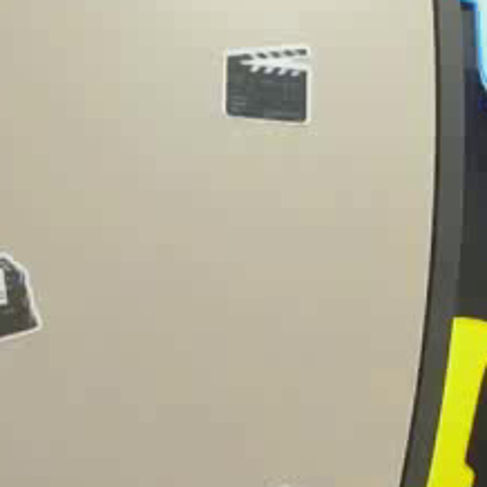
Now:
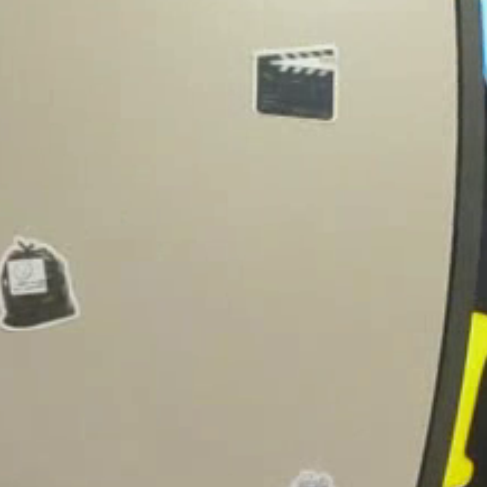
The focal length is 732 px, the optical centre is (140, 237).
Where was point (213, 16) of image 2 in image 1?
[181, 16]
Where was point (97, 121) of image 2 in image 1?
[59, 125]
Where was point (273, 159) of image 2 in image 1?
[245, 163]
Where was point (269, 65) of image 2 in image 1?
[239, 66]
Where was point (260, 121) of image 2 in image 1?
[230, 124]
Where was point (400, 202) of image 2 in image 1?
[378, 204]
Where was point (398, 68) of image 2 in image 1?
[373, 67]
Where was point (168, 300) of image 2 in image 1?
[134, 309]
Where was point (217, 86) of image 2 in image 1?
[186, 87]
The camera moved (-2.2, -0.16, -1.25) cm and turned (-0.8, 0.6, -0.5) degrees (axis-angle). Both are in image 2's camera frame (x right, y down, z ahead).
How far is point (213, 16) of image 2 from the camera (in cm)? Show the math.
Same point in image 1: (181, 16)
Lens distortion: too large to triangulate
Depth ≈ 37.9 cm
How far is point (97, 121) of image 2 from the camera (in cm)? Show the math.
Same point in image 1: (59, 125)
Lens distortion: too large to triangulate
Depth ≈ 37.6 cm
